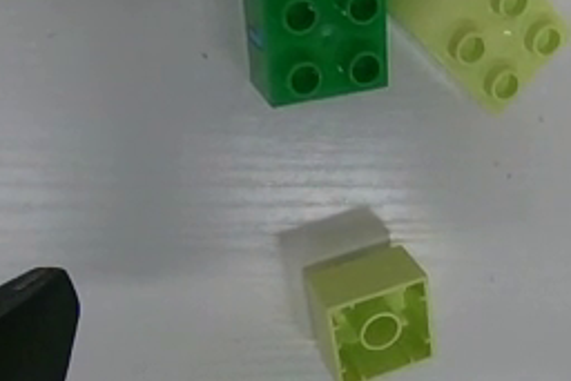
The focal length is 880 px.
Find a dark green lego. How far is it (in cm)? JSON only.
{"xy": [317, 12], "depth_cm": 20.4}
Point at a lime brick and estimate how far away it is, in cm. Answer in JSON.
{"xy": [469, 5], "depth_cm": 22.3}
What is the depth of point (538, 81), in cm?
26.4
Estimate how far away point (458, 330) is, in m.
0.298
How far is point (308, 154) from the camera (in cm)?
24.8
